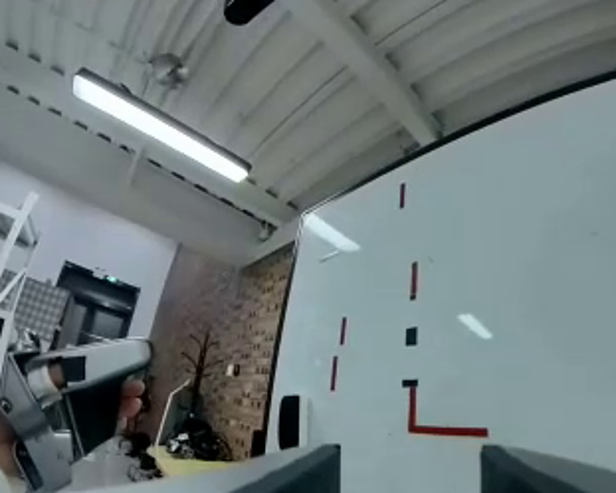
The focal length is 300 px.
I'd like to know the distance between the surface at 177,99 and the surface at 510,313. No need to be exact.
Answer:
Somewhere around 243 cm.
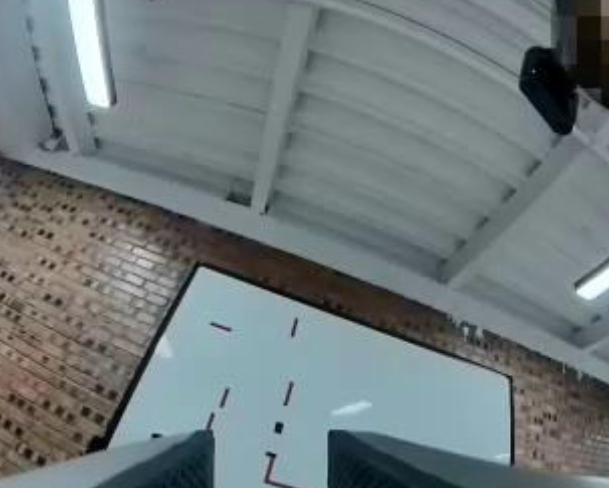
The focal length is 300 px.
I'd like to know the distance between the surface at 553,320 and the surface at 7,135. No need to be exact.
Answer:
Somewhere around 495 cm.
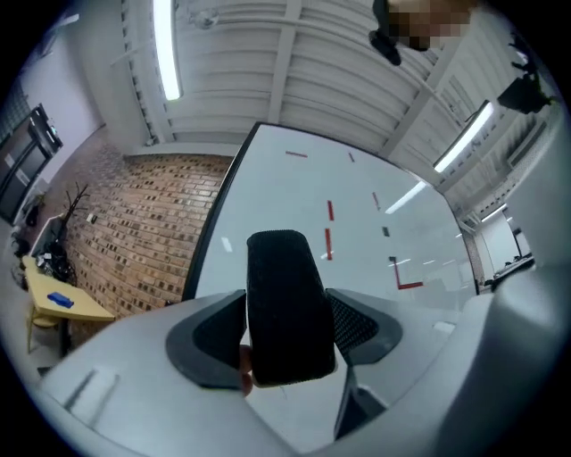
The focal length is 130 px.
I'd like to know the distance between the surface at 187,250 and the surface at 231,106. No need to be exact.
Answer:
Somewhere around 161 cm.
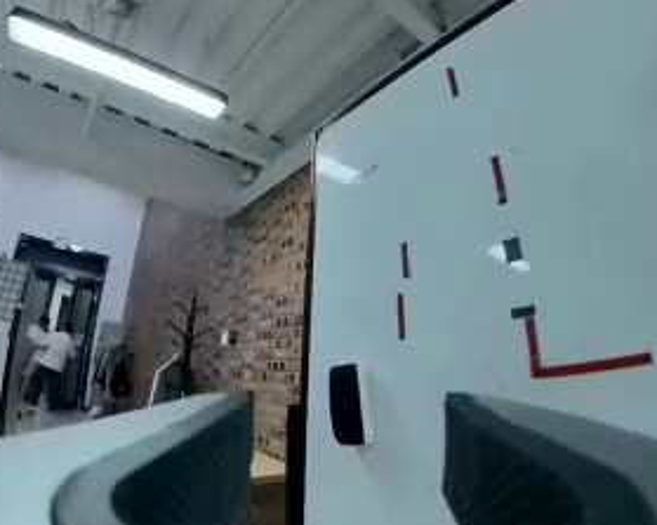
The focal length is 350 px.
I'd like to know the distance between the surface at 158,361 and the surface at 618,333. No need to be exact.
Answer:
Somewhere around 442 cm.
